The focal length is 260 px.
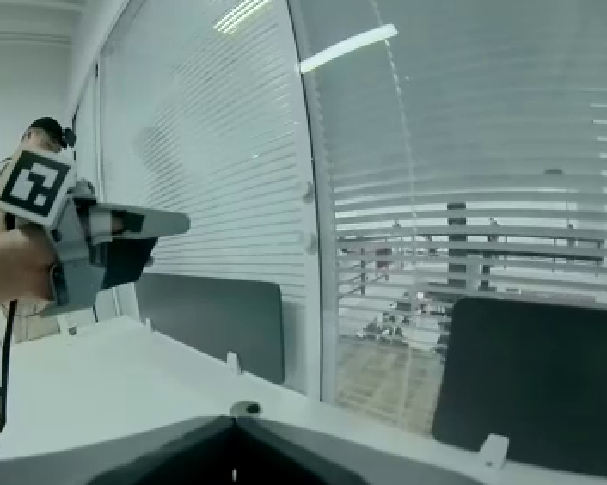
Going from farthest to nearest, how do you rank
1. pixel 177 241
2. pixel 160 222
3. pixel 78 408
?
pixel 177 241 > pixel 78 408 > pixel 160 222

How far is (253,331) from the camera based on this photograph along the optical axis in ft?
1.820

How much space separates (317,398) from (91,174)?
1739mm

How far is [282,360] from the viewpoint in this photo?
0.518 metres

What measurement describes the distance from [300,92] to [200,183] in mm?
360

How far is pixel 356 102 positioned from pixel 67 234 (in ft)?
1.537

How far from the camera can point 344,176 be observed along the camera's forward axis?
46.8 cm

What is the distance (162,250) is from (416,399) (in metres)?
0.842

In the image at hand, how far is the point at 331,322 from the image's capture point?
1.584ft

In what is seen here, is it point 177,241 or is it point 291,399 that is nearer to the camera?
point 291,399

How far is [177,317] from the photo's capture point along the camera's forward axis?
741mm

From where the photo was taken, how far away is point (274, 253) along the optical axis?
21.63 inches

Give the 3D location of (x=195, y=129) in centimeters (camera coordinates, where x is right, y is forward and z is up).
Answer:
(-29.0, 67.9, 33.0)

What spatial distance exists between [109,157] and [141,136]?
43.4cm

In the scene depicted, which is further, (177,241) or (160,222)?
(177,241)

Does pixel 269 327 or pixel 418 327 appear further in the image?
pixel 269 327

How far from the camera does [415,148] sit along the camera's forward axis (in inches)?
15.88

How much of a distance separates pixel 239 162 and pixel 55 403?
2.460 feet

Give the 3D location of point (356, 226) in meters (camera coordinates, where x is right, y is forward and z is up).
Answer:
(0.092, 0.460, 0.029)

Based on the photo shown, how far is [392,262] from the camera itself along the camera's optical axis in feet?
1.404

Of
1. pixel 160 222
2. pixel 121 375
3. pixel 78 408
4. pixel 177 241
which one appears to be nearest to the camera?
pixel 160 222

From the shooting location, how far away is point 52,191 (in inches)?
5.94

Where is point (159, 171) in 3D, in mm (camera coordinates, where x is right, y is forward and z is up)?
(-481, 801, 263)
